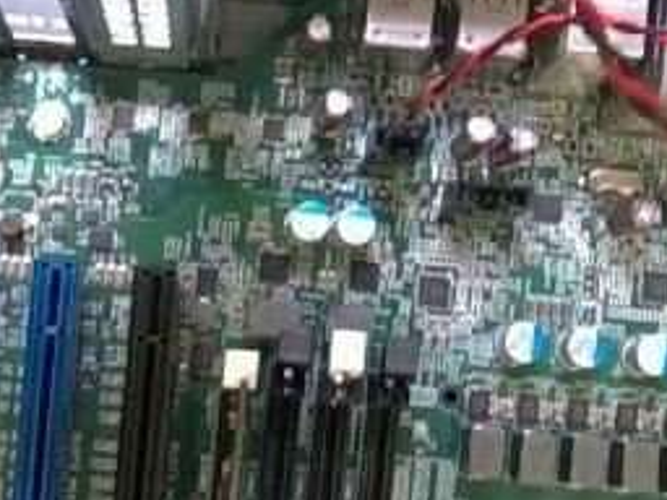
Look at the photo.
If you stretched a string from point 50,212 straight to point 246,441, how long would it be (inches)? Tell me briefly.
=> About 2.5 in apart.
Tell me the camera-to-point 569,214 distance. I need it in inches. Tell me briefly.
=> It's 9.0 in away.
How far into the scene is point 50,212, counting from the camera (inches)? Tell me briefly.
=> About 8.4 in.
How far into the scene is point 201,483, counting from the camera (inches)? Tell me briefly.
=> The camera is 8.3 in from point 201,483.
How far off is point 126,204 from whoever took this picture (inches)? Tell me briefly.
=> Around 8.5 in.
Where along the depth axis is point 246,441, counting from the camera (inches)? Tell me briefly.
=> It's 8.2 in away.
